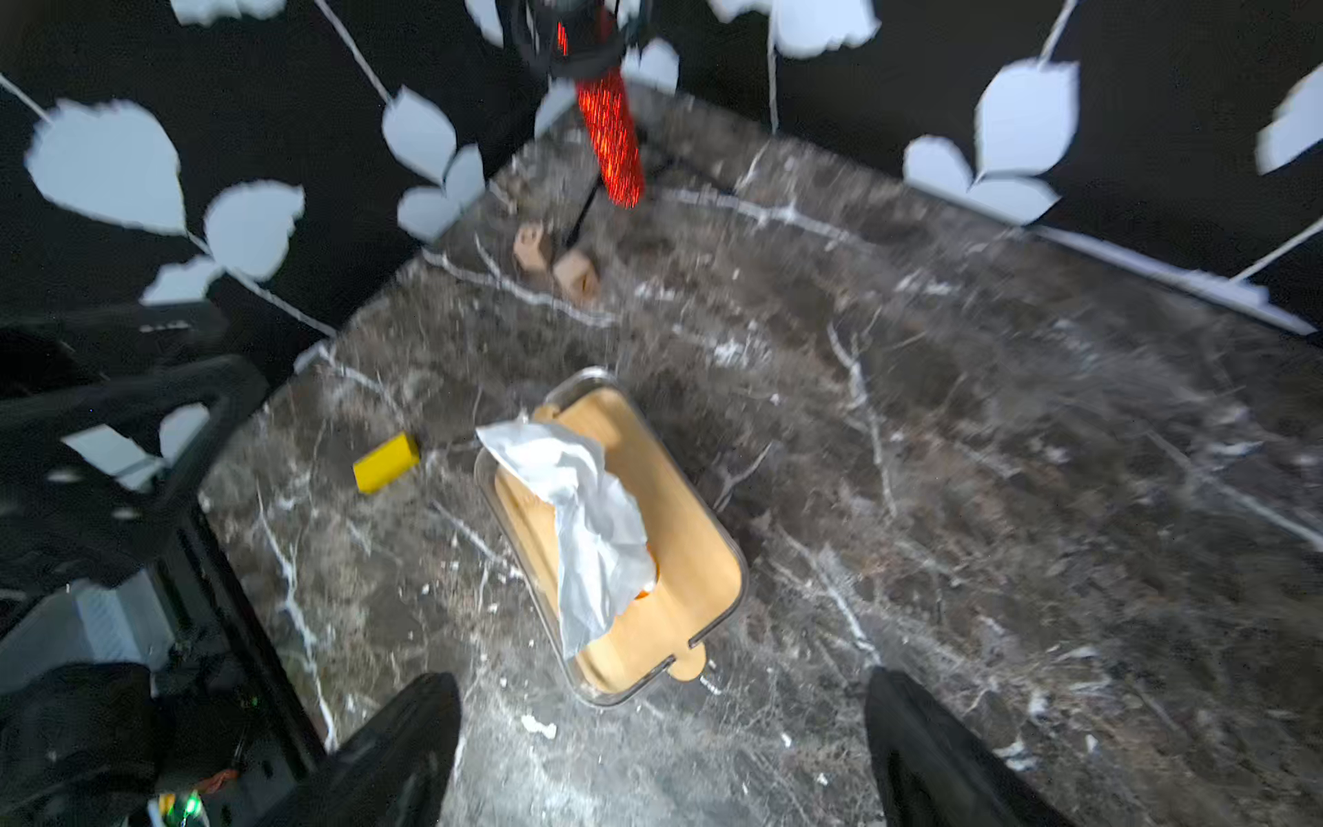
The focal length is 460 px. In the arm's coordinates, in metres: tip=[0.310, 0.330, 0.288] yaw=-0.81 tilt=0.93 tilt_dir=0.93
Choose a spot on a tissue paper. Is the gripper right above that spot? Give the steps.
Tissue paper: pixel (558, 460)
Going straight down, the gripper lands at: (740, 673)
Error right in the picture ≈ -0.071 m
Error up in the picture ≈ 0.087 m
Picture right, in the arm's axes = (cos(yaw), sin(yaw)) = (cos(-0.81), sin(-0.81)) = (0.689, -0.724)
Picture up, in the arm's axes = (-sin(yaw), cos(yaw)) = (0.724, 0.689)
Move = error right · picture right + error up · picture up = -0.071 · (0.689, -0.724) + 0.087 · (0.724, 0.689) = (0.014, 0.111) m
Target = tip + move = (0.310, 0.330) + (0.014, 0.111) = (0.324, 0.441) m
Length of the move = √(0.014² + 0.111²) = 0.112 m
Lined up (within 0.02 m)? 0.112 ≥ 0.02, so no
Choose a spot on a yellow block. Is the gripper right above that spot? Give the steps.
Yellow block: pixel (393, 457)
Going straight down, the gripper lands at: (740, 673)
Error right in the picture ≈ -0.322 m
Error up in the picture ≈ 0.170 m
Picture right, in the arm's axes = (cos(yaw), sin(yaw)) = (cos(-0.81), sin(-0.81)) = (0.689, -0.724)
Picture up, in the arm's axes = (-sin(yaw), cos(yaw)) = (0.724, 0.689)
Move = error right · picture right + error up · picture up = -0.322 · (0.689, -0.724) + 0.170 · (0.724, 0.689) = (-0.099, 0.350) m
Target = tip + move = (0.310, 0.330) + (-0.099, 0.350) = (0.211, 0.680) m
Length of the move = √((-0.099)² + 0.350²) = 0.364 m
Lined up (within 0.02 m)? 0.364 ≥ 0.02, so no
